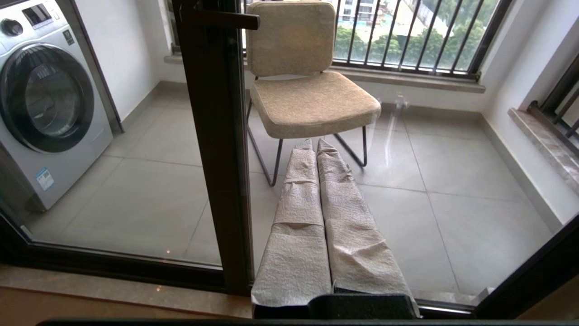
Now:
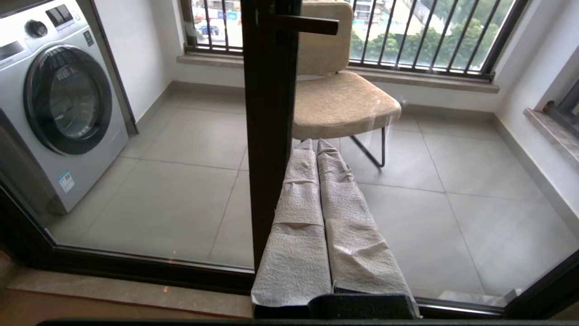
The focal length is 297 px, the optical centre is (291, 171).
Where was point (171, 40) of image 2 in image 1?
[158, 41]
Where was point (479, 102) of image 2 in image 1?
[466, 102]
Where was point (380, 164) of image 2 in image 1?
[362, 163]
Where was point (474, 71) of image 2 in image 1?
[461, 71]
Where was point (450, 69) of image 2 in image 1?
[437, 69]
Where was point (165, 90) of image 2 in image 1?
[152, 90]
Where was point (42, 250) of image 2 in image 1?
[17, 247]
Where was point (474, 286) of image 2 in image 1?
[449, 285]
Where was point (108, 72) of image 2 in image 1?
[90, 71]
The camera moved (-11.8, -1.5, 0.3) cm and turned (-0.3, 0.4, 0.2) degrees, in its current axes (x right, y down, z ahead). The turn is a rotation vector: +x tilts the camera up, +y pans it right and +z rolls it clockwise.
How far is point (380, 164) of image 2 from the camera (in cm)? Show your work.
Match in image 1: (362, 163)
Lens distortion: small
Without the rotation = (362, 163) rotated by (0.3, -0.4, -0.2) degrees = (360, 161)
Disparity in x = 360 − 380 = -20 px
Pixels from centre = 360 − 291 = 69 px
Depth = (focal length × move right − pixels from centre × move ahead) ÷ disparity = (297 × (-11.8) − 69 × 0.3) ÷ (-20) = (-3504.6 − 20.7) ÷ (-20) = -3525.3 ÷ (-20) = 176.3 cm
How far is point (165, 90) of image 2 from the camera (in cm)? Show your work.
Match in image 1: (152, 90)
Lens distortion: small
Without the rotation = (152, 90) rotated by (0.3, -0.4, -0.2) degrees = (149, 89)
Disparity in x = 149 − 165 = -16 px
Pixels from centre = 149 − 291 = -142 px
Depth = (focal length × move right − pixels from centre × move ahead) ÷ disparity = (297 × (-11.8) − (-142) × 0.3) ÷ (-16) = (-3504.6 − (-42.6)) ÷ (-16) = -3462 ÷ (-16) = 216.4 cm
